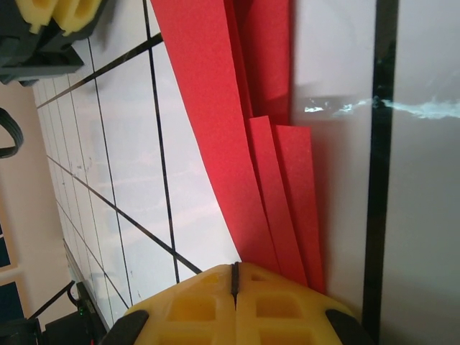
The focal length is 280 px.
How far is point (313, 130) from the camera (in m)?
0.066
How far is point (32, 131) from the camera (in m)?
0.617
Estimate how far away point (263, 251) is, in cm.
8.2
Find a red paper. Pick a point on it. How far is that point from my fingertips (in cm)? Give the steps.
Where the fingertips would meet: pixel (236, 280), depth ≈ 9.3 cm
Red paper: pixel (292, 141), depth ≈ 6.6 cm
Ahead = object depth - fingertip depth = 6.6 - 9.3 = -2.7 cm
Right of the fingertips ≈ 1.3 cm
Down from the fingertips ≈ -4.2 cm
Distance = √(ahead² + right² + down²) = √((-2.7)² + 1.3² + (-4.2)²) = 5.2 cm
